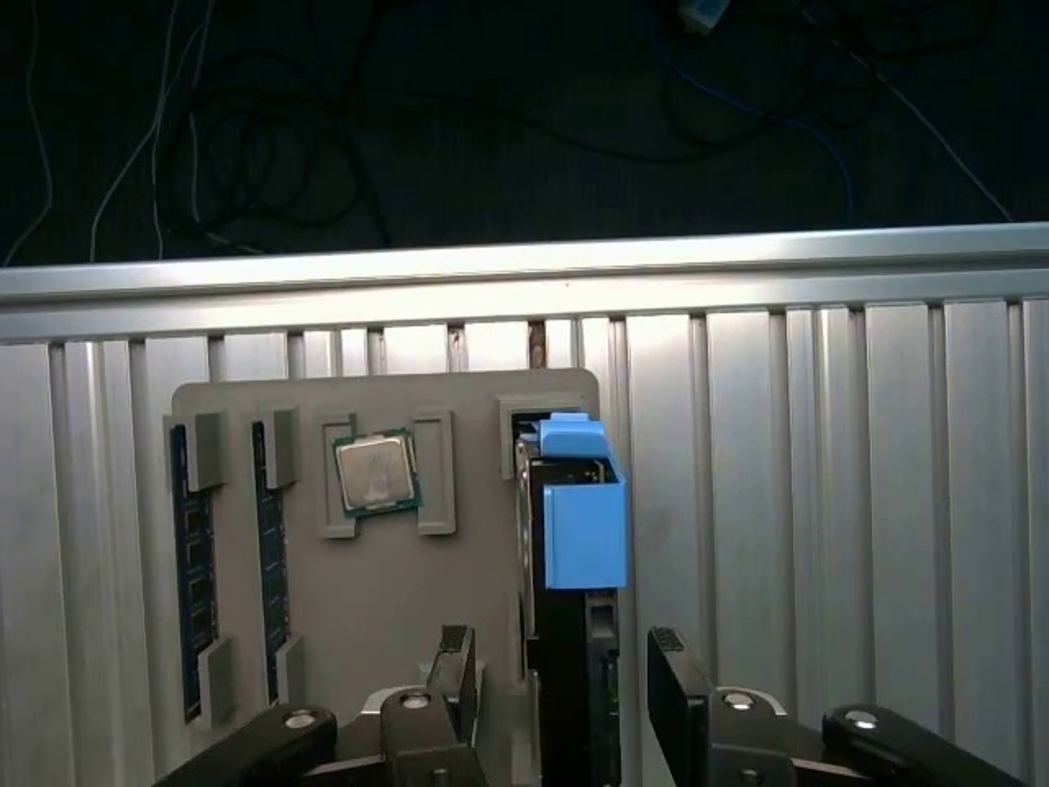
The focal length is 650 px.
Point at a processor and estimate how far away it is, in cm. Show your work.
Location: (374, 473)
Edge pixels: (336, 478), (415, 468)
Size in the image = sqrt((415 - 336)^2 + (478 - 468)^2) = 80 px
True size: about 3.7 cm
Distance from the camera = focal length * true size / size in the image = 650 * 3.7 / 80 = 30.1 cm
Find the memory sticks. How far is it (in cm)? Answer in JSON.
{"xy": [186, 559], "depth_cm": 29.0}
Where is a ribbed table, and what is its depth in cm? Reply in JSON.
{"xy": [853, 494], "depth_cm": 32.2}
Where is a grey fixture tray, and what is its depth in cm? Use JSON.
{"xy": [477, 412], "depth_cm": 31.3}
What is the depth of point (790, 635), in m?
0.32
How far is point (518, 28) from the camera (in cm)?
112.6
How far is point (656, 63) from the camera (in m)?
1.13
